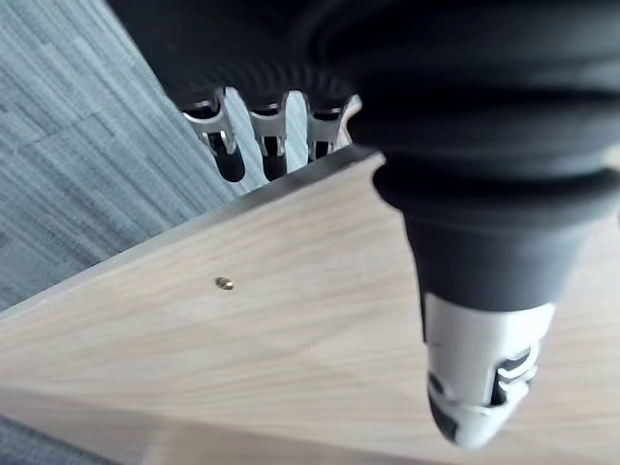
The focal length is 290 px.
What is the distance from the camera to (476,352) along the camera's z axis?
0.068 m

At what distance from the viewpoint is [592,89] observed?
0.040 metres

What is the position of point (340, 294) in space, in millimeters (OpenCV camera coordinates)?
(13, 31, 169)

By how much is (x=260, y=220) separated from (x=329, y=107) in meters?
0.079

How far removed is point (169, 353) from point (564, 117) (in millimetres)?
277

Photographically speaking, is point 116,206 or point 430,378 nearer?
point 430,378

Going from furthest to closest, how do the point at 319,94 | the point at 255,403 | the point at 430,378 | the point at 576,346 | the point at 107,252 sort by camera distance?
the point at 107,252
the point at 255,403
the point at 576,346
the point at 430,378
the point at 319,94

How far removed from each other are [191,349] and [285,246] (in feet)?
0.467

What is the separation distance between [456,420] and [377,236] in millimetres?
79

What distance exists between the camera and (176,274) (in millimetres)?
181

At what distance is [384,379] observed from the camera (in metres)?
0.215

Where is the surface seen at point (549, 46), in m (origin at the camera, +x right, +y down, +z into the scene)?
(0.029, -0.024, 0.036)

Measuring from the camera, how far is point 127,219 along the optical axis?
2.345 feet

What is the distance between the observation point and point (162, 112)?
90.1cm

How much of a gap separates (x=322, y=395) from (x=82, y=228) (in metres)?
0.656

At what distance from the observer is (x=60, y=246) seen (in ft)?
1.928

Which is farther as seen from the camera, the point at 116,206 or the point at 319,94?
the point at 116,206

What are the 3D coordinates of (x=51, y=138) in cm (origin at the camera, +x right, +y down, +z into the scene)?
(-57.3, -22.0, 62.7)

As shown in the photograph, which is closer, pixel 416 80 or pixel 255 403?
pixel 416 80

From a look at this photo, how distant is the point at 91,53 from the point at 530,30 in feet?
3.457

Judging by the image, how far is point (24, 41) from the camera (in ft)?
2.055

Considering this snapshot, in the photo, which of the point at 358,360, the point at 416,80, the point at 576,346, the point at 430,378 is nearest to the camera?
the point at 416,80

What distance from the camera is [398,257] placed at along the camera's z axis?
146mm
